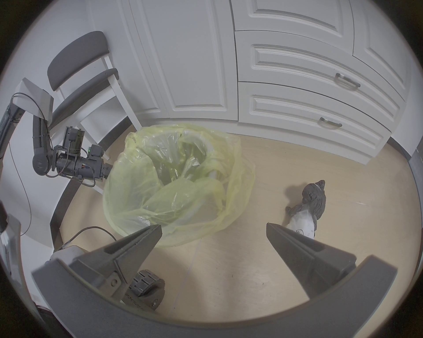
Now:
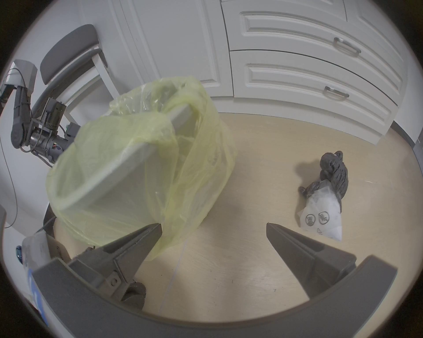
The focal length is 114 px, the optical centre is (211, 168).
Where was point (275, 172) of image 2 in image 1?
[269, 193]
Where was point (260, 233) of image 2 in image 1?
[253, 241]
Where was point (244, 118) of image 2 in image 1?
[246, 140]
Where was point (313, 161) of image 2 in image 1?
[302, 184]
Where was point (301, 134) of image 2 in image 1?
[295, 158]
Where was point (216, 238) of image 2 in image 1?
[220, 244]
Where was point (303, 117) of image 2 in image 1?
[298, 141]
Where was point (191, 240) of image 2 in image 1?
[202, 245]
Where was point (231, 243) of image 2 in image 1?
[232, 248]
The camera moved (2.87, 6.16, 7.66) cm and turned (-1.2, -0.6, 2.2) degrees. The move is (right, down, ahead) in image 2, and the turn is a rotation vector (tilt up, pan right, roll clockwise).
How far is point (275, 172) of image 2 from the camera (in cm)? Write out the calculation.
In image 1: (269, 193)
Lens distortion: too large to triangulate
Depth by eye ~ 29.0 cm
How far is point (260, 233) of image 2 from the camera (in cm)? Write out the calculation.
In image 1: (253, 241)
Lens distortion: too large to triangulate
Depth by eye ~ 21.4 cm
